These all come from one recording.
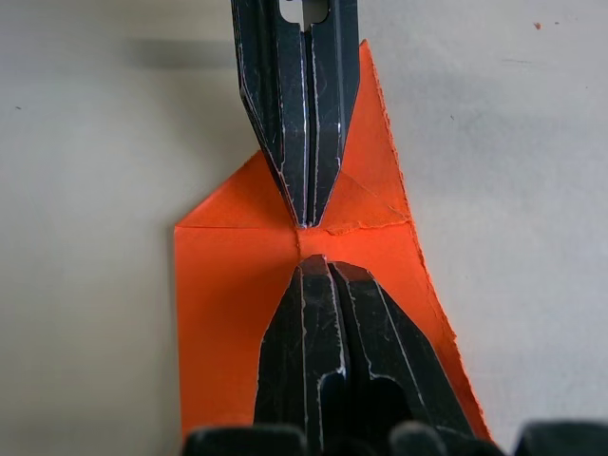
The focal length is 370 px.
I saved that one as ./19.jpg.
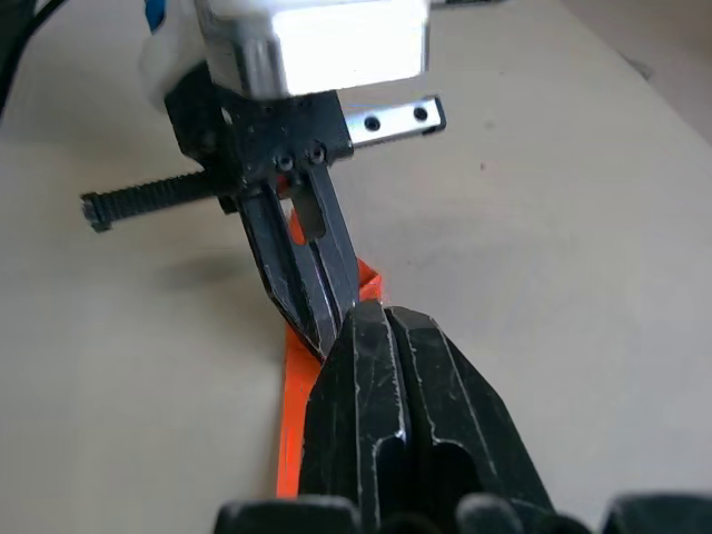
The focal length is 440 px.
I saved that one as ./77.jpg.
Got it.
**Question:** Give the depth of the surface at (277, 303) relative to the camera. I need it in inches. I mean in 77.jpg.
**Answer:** 6.1

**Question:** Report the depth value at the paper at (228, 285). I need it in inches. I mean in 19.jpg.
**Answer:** 4.0

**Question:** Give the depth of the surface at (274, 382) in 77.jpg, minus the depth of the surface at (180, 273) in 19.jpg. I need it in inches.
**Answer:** 2.6

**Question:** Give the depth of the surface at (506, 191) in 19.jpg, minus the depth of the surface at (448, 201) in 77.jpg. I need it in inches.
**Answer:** -4.2

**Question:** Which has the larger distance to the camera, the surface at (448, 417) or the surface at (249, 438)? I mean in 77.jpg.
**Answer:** surface at (249, 438)

